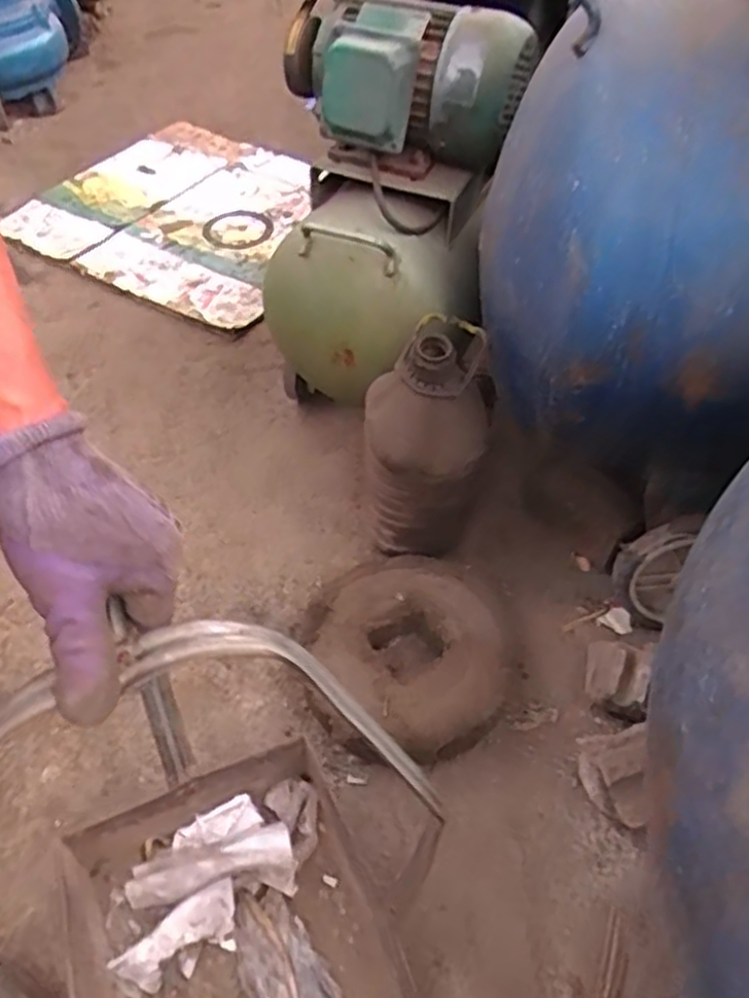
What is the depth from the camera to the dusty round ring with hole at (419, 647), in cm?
87.6
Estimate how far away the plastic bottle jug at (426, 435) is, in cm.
90.4
